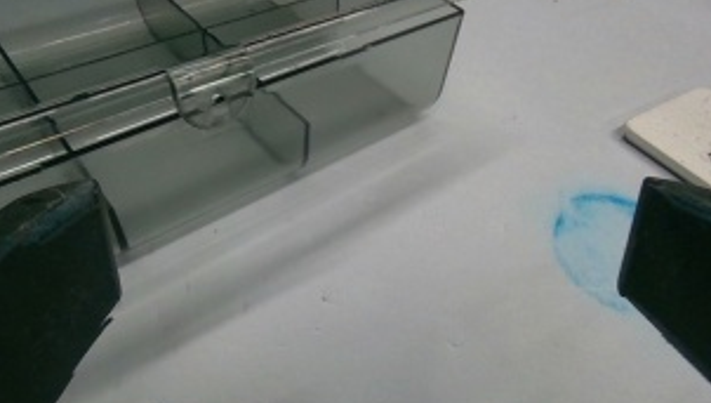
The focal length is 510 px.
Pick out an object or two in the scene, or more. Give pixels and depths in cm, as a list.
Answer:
- latch (210, 93): 12.0 cm

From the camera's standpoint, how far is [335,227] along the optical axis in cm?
16.0

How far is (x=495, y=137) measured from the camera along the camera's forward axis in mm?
197

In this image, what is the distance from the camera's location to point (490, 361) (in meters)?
0.134

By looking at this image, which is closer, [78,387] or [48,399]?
[48,399]

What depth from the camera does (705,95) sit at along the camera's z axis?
8.99 inches

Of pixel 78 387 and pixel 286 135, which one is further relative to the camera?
pixel 286 135

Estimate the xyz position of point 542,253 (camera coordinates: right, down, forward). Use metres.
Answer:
(0.059, 0.016, 0.161)

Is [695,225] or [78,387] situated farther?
[78,387]

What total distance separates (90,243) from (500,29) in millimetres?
229

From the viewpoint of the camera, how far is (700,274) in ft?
0.225

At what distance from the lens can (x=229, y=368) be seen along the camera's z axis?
12.5 centimetres

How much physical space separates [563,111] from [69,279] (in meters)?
0.196

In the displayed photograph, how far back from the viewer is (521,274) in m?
0.155

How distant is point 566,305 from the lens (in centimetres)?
14.9

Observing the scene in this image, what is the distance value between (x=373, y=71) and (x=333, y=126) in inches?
0.82

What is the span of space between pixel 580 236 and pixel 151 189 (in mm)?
132

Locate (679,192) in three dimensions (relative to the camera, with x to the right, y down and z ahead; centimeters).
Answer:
(4.6, -0.1, 7.3)
